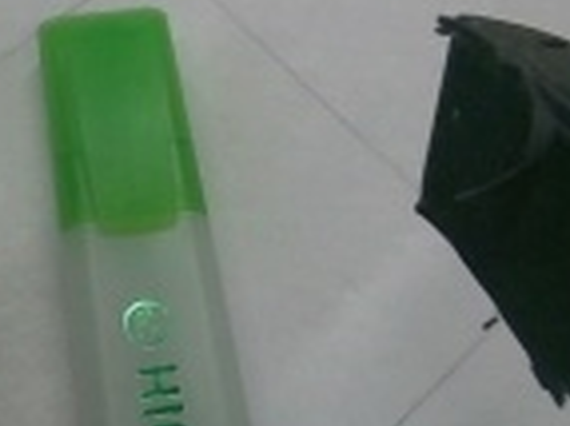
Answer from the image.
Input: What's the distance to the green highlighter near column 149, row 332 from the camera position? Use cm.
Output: roughly 13.3 cm
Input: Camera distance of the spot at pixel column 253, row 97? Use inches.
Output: roughly 6.6 in
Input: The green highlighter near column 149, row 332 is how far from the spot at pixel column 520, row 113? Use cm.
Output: roughly 6.4 cm
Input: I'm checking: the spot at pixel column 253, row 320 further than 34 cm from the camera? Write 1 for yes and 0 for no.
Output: 0
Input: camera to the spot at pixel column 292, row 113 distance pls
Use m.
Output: roughly 0.167 m
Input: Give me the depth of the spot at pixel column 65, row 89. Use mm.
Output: roughly 145 mm
